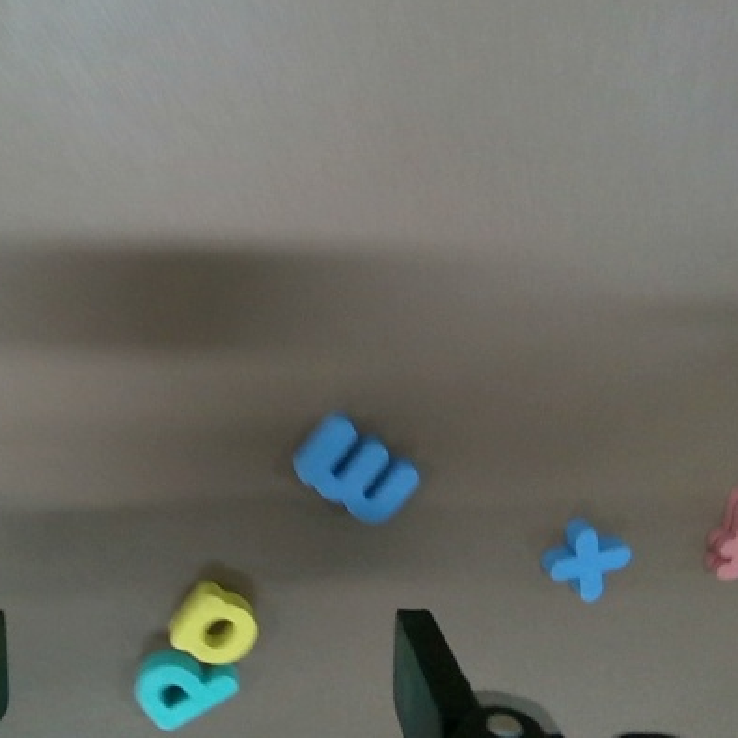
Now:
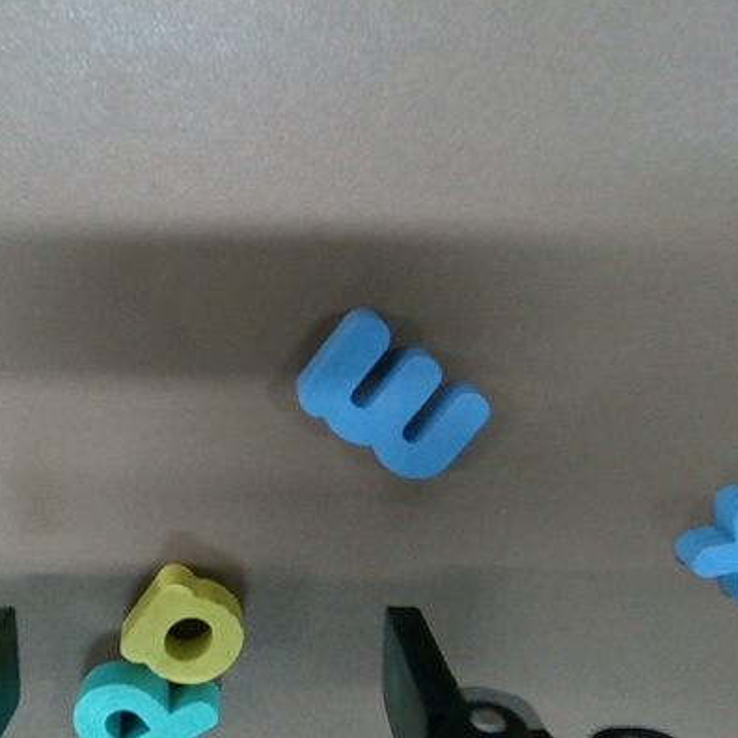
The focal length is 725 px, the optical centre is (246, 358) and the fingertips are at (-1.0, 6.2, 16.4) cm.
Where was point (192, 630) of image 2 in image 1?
[221, 626]
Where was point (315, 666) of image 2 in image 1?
[304, 649]
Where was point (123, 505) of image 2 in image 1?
[173, 542]
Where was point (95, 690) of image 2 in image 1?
[151, 670]
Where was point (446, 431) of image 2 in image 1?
[391, 492]
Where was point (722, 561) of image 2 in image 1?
[568, 570]
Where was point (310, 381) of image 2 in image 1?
[302, 461]
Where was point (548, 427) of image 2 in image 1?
[457, 487]
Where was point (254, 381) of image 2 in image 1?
[264, 458]
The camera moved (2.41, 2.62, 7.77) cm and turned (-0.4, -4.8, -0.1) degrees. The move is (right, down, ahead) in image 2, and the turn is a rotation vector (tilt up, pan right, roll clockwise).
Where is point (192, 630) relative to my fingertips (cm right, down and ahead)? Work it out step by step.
Match in image 1: (221, 626)
Lens distortion: small
With the camera's turn undone = (221, 626) rotated by (0.4, 4.8, 0.1) degrees = (281, 620)
Parallax in x = 281 - 192 = 89 px
Pixels from centre = 281 - 246 = 35 px
Depth = (focal length × move right - pixels from centre × move ahead) / parallax = (725 × 2.41 - 35 × 7.77) / 89 = (1747.25 - 271.95) / 89 = 1475.3 / 89 = 16.6 cm
Right of the camera = (x - centre x) × depth / focal length = (192 - 246) × 16.6 / 725 = -1.2 cm
Down from the camera = (y - centre y) × depth / focal length = (630 - 358) × 16.6 / 725 = 6.2 cm
Offset = (right, down, depth) - fingertips = (-1.2, 6.2, 16.6) - (-1.0, 6.2, 16.4) = (-0.2, 0.0, 0.2) cm
Between the fingers? yes
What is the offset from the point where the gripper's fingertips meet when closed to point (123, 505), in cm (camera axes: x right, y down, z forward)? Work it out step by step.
Match in image 1: (173, 542)
Lens distortion: small
With the camera's turn undone = (173, 542) rotated by (0.4, 4.8, 0.1) degrees = (234, 536)
Parallax in x = 234 - 123 = 111 px
Pixels from centre = 234 - 246 = -12 px
Depth = (focal length × move right - pixels from centre × move ahead) / parallax = (725 × 2.41 - (-12) × 7.77) / 111 = (1747.25 - (-93.24)) / 111 = 1840.49 / 111 = 16.6 cm
Right of the camera = (x - centre x) × depth / focal length = (123 - 246) × 16.6 / 725 = -2.8 cm
Down from the camera = (y - centre y) × depth / focal length = (505 - 358) × 16.6 / 725 = 3.4 cm
Offset = (right, down, depth) - fingertips = (-2.8, 3.4, 16.6) - (-1.0, 6.2, 16.4) = (-1.8, -2.8, 0.2) cm
Between the fingers? no
